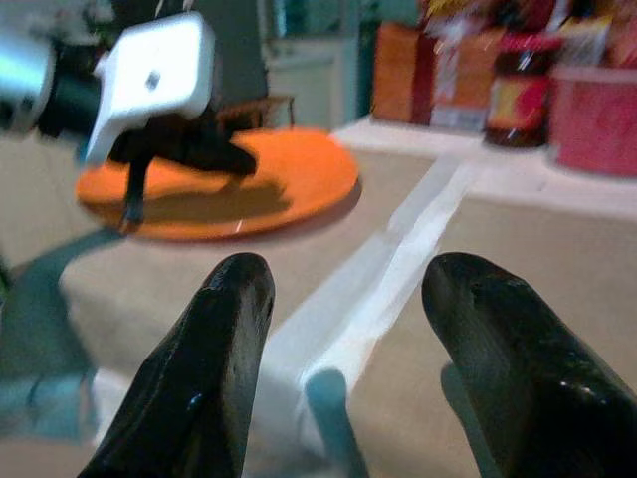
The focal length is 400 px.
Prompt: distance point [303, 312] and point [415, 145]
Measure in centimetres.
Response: Best guess: 32.6 cm.

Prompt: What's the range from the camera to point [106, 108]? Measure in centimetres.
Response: 20.3 cm, roughly.

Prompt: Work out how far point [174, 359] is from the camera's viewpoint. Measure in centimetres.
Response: The camera is 6.2 cm from point [174, 359].

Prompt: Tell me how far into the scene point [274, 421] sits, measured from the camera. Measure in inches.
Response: Looks like 6.6 in.

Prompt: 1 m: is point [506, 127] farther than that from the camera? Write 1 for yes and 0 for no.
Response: 0

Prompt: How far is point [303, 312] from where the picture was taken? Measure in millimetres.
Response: Roughly 193 mm.

